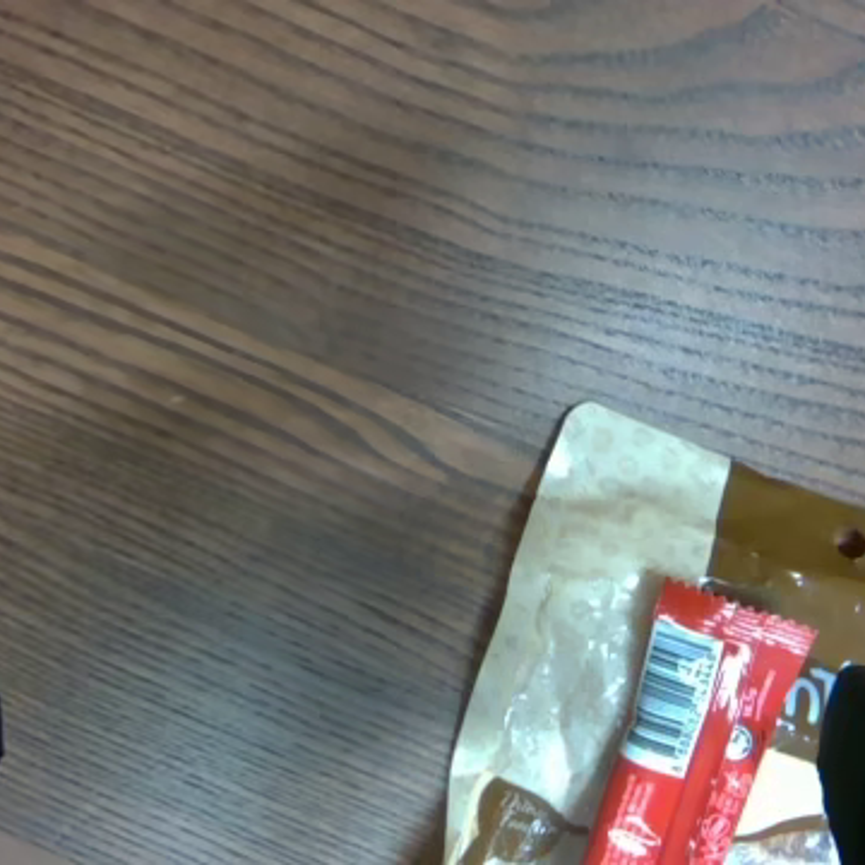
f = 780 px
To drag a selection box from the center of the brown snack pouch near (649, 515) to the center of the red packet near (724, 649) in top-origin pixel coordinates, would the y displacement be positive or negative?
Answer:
positive
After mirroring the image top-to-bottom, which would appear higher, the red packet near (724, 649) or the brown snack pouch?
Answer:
the red packet
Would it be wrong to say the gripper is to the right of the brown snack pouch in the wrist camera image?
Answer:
yes
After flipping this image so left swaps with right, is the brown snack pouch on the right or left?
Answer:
left
